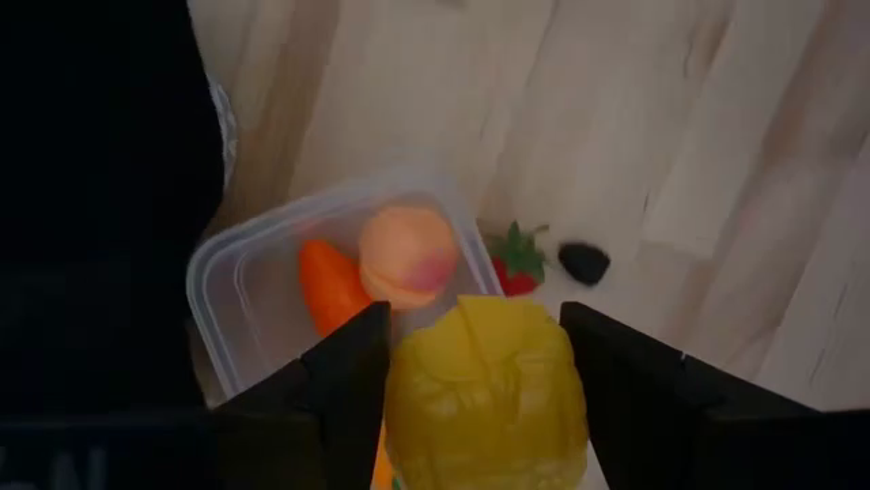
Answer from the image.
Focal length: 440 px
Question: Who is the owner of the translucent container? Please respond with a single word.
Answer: Unknown

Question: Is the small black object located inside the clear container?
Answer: No, the small black object is on the surface outside the container.

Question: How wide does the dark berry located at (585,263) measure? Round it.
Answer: ~3 cm

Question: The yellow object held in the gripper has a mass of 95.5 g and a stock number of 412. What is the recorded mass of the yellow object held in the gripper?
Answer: The recorded mass of the yellow object is 95.5 g.

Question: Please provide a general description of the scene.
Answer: A dark gripper holds a bumpy yellow object above a light wooden surface. Beneath it is a translucent container with orange and peach-coloured items inside, while a strawberry and a small black object rest beside it.

